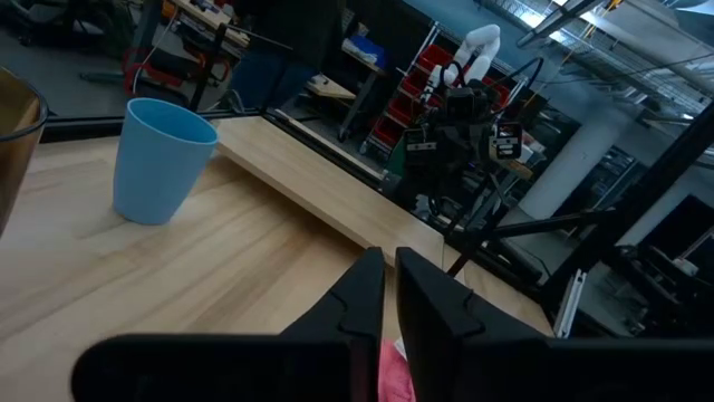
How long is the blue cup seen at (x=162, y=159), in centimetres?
11.8
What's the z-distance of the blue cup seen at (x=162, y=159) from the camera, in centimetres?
30.6
